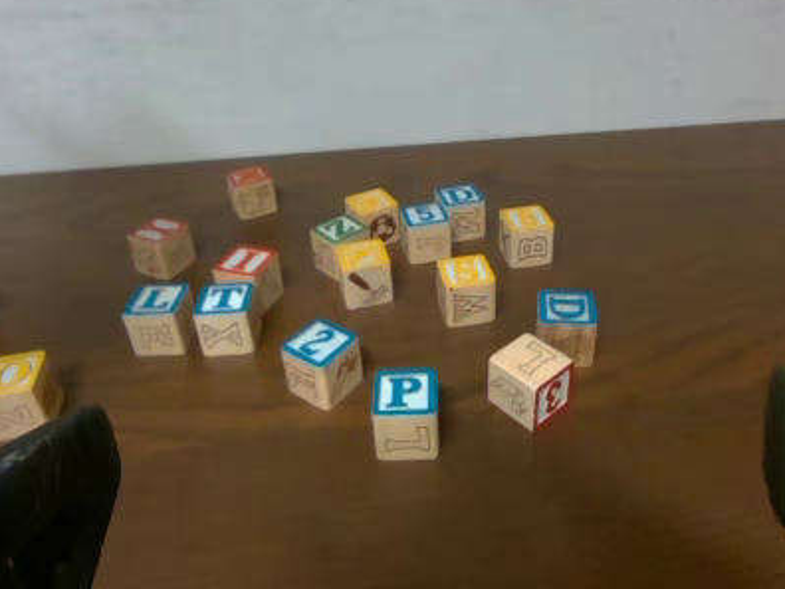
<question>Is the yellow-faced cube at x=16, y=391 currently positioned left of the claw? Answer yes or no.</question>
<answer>Yes.</answer>
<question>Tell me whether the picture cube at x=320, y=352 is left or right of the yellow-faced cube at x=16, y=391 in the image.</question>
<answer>Right.</answer>
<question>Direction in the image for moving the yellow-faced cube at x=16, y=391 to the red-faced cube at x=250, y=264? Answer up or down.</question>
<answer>Up.</answer>
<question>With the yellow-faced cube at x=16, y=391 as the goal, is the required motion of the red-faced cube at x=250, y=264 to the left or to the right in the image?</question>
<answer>Left.</answer>
